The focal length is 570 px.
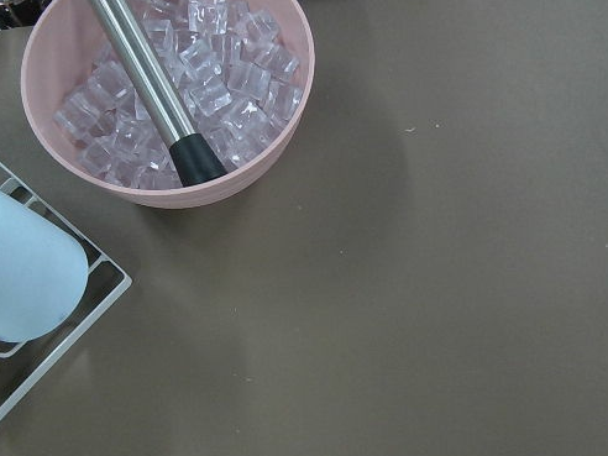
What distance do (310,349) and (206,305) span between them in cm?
8.4

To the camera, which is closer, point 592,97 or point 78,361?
point 78,361

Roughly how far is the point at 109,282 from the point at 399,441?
0.794 feet

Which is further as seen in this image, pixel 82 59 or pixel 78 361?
pixel 82 59

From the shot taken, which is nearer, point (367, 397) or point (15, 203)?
point (15, 203)

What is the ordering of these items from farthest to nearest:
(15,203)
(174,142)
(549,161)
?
(549,161)
(174,142)
(15,203)

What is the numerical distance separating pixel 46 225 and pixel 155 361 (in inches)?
5.38

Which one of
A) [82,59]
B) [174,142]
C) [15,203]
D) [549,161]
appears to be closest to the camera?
[15,203]

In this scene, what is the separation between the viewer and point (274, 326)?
1.388ft

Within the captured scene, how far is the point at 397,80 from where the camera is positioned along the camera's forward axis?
1.635 ft

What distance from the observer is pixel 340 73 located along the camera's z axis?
19.72 inches

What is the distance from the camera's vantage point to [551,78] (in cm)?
49.9

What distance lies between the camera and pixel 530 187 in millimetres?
463

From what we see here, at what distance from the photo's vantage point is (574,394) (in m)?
0.41

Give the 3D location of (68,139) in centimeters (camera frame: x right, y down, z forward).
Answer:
(-16.9, -6.4, 41.2)

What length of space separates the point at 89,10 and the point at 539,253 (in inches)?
15.16

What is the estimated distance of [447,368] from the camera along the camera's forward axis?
413mm

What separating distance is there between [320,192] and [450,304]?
0.13 m

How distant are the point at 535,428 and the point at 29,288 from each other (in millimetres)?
341

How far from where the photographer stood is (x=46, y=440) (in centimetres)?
39.4

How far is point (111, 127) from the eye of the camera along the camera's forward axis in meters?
0.42

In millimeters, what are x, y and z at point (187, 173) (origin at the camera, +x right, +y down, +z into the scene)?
(-77, -36, 380)

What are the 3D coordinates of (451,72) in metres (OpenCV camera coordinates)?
(0.126, -0.133, 0.501)
